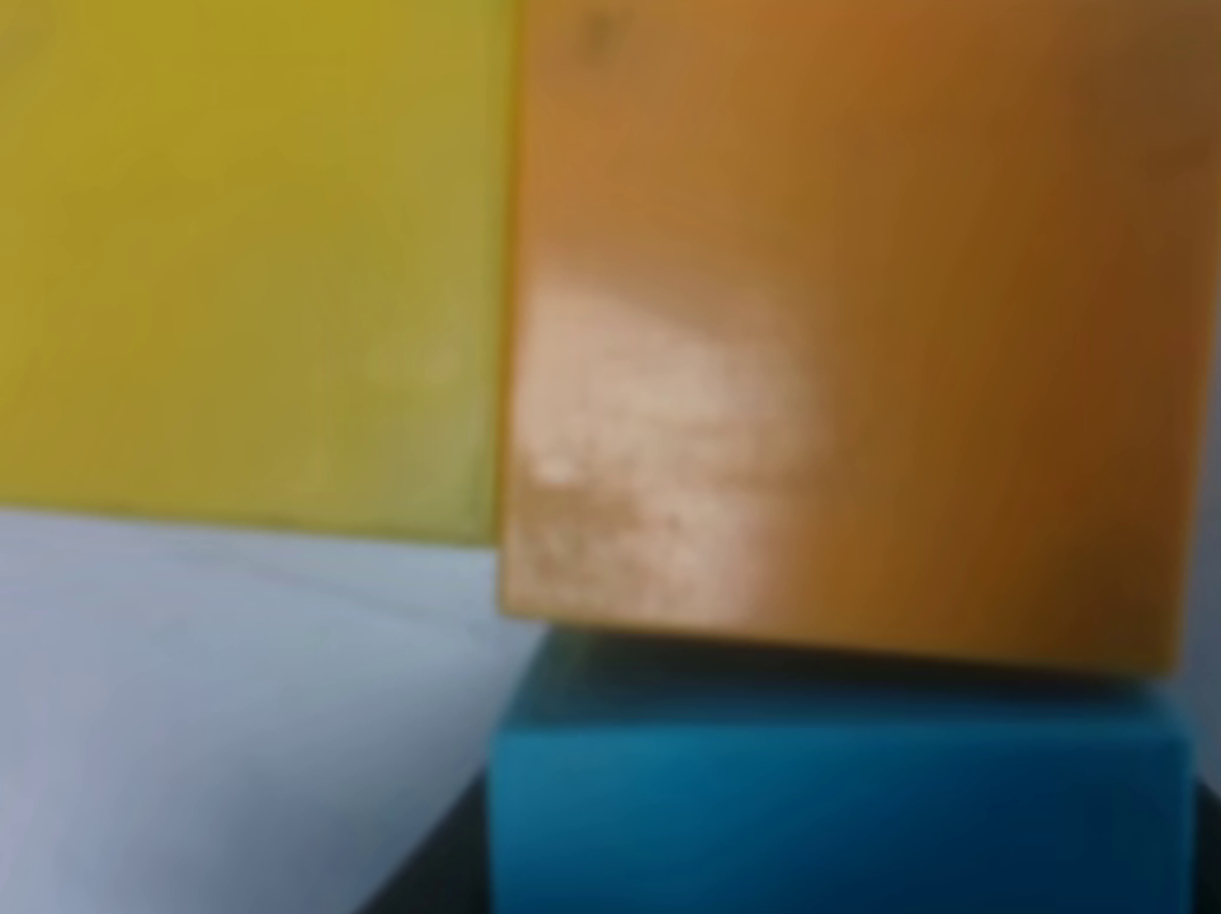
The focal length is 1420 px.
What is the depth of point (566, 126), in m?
0.090
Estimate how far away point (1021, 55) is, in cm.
8.8
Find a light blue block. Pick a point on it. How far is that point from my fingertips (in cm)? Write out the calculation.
Where the fingertips would meet: at (804, 818), depth ≈ 12.0 cm
Light blue block: at (837, 846), depth ≈ 9.1 cm
Ahead = object depth - fingertip depth = 9.1 - 12.0 = -2.9 cm
Right of the fingertips ≈ 0.1 cm
Down from the fingertips ≈ -0.6 cm
Total distance = √(ahead² + right² + down²) = √((-2.9)² + 0.1² + (-0.6)²) = 3.0 cm
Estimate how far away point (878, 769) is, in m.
0.091
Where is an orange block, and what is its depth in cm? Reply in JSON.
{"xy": [859, 302], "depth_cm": 9.0}
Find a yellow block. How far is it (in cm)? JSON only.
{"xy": [248, 199], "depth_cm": 9.1}
